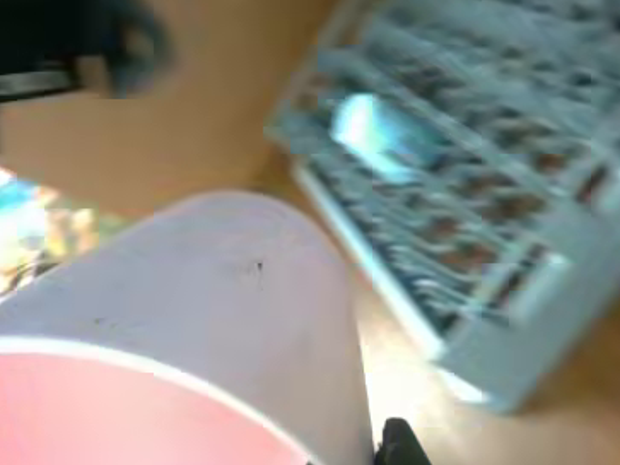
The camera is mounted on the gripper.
Which object lies further away from the lens, the surface at (120, 178) or the cup wall at (152, 364)?
surface at (120, 178)

If I'm looking through this camera, how far away is the surface at (593, 221) (inches)? Leave out the unit.
13.7

Depth to the surface at (99, 161), please. I need it in inches. Leave out the unit.
36.4

Please identify which of the surface at (407, 399) and the surface at (356, 202) is nearest the camera.
surface at (407, 399)

